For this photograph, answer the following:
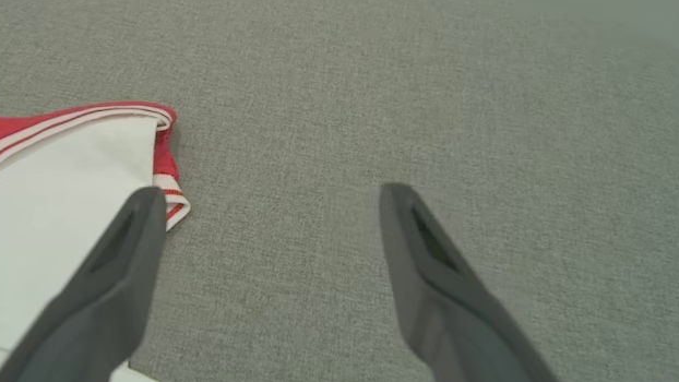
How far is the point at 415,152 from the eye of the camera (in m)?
0.312

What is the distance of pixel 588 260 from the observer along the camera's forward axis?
0.965 ft

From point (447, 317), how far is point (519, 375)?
0.48 inches

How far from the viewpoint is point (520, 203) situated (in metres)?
0.306

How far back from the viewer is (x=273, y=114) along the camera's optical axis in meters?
0.309

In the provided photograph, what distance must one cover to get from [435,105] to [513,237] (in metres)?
0.093

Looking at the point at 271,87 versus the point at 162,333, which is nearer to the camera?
the point at 162,333

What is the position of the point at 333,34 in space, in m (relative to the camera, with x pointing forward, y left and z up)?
(0.366, 0.004, 0.107)

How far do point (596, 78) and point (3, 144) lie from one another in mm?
370

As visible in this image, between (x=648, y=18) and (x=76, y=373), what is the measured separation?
89.8cm

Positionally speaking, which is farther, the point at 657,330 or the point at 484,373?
the point at 657,330

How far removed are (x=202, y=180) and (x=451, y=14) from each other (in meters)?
0.236

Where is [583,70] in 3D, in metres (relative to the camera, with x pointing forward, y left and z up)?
(0.389, -0.163, 0.083)

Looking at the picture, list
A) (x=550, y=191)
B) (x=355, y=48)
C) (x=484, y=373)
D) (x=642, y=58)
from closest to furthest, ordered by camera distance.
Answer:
(x=484, y=373) < (x=550, y=191) < (x=355, y=48) < (x=642, y=58)

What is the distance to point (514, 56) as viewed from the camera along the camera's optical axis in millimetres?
383

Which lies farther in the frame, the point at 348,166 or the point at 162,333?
the point at 348,166

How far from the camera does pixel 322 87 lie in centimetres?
32.9

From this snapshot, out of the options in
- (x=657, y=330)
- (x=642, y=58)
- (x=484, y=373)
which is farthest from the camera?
(x=642, y=58)

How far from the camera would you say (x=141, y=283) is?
0.277 feet

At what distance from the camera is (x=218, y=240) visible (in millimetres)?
258

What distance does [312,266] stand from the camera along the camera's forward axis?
0.260 metres

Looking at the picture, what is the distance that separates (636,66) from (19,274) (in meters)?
0.417

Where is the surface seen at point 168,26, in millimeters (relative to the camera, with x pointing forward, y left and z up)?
(342, 113, 110)
